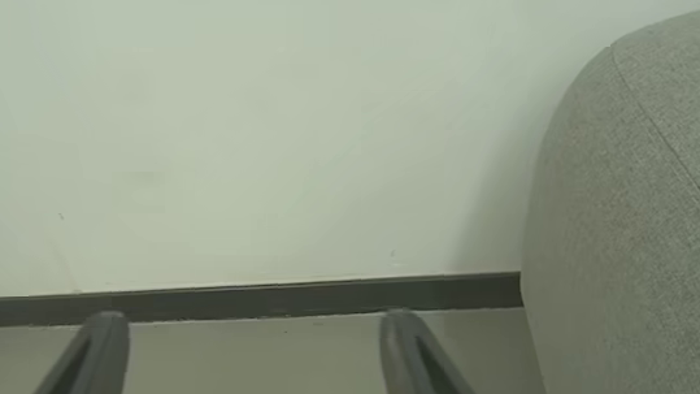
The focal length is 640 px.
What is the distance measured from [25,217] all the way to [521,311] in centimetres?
56.6

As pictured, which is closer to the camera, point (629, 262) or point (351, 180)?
point (629, 262)

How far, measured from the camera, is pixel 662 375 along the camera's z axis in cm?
28.4

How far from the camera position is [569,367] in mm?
409

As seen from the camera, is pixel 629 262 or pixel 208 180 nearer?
pixel 629 262

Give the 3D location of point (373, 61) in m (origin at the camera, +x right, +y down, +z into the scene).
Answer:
(0.019, -0.113, 0.579)

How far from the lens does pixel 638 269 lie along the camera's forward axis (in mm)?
326

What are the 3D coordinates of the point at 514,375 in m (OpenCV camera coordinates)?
(0.166, 0.178, 0.632)

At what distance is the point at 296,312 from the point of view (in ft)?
2.42

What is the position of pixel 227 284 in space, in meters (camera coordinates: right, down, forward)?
(-0.142, 0.100, 0.727)

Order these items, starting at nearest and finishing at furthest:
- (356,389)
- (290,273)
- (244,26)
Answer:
(244,26), (356,389), (290,273)

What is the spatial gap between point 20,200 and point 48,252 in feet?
0.24

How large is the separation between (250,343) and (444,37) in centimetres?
38.3

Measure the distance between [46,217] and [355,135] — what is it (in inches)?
14.27

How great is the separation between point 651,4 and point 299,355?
453mm

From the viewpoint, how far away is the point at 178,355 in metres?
0.71

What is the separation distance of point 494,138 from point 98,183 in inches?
15.85

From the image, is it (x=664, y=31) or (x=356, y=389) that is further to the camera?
(x=356, y=389)

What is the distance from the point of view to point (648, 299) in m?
0.31

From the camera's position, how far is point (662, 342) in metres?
0.29

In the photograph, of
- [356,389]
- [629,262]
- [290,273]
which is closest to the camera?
[629,262]

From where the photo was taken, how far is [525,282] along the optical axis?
56.0 centimetres

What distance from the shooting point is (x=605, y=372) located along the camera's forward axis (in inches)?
13.46
